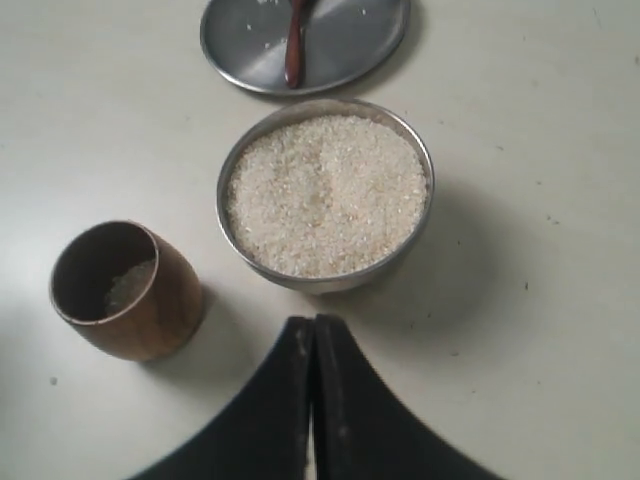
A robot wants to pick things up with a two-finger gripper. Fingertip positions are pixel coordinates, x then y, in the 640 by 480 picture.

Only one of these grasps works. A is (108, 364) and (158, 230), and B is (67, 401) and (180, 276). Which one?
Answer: A

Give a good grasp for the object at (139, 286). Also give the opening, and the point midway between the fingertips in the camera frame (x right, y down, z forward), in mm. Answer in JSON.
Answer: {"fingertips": [[76, 353], [181, 237]], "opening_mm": 90, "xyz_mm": [-115, 45, 305]}

